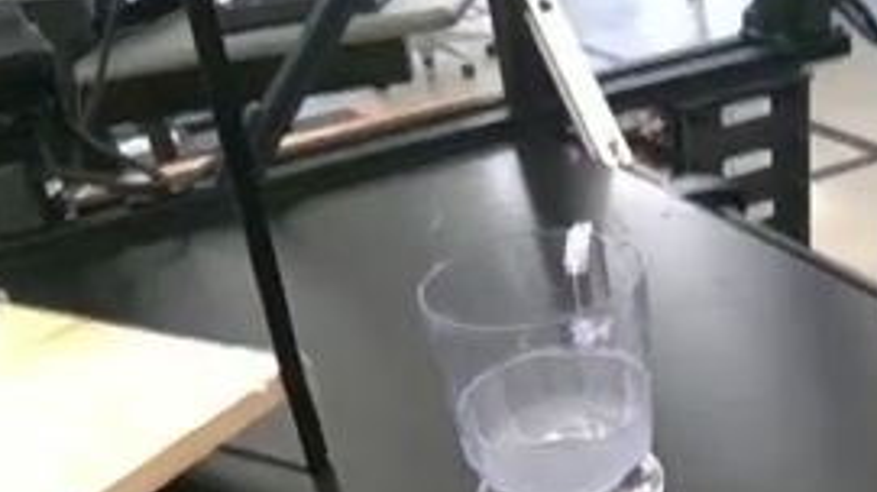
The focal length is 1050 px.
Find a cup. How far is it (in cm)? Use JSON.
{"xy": [509, 377], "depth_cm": 32.0}
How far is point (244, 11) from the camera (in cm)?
99.3
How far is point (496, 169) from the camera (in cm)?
72.6
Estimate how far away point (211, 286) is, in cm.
60.8
